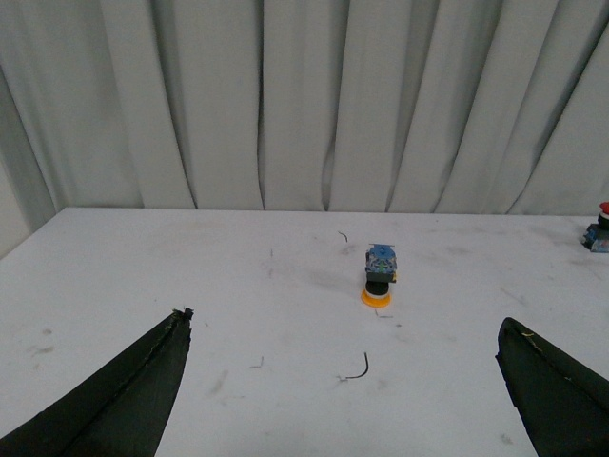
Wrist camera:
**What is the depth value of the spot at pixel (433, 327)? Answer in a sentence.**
The distance between the camera and the spot at pixel (433, 327) comes out to 457 millimetres.

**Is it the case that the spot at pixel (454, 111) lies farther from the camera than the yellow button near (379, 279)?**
yes

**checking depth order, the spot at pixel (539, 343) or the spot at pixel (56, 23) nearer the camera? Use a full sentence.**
Checking the spot at pixel (539, 343) against the spot at pixel (56, 23), the one with less depth is the spot at pixel (539, 343).

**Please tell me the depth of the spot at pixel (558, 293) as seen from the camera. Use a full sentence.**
Measured from the camera, the spot at pixel (558, 293) is 517 millimetres away.

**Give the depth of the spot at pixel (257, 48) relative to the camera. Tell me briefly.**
The depth of the spot at pixel (257, 48) is 525 millimetres.

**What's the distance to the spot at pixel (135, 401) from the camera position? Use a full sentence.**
Seen from the camera, the spot at pixel (135, 401) lies at a depth of 74 millimetres.

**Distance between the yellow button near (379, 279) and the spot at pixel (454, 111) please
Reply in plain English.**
Straight-line distance, the yellow button near (379, 279) to the spot at pixel (454, 111): 305 millimetres.

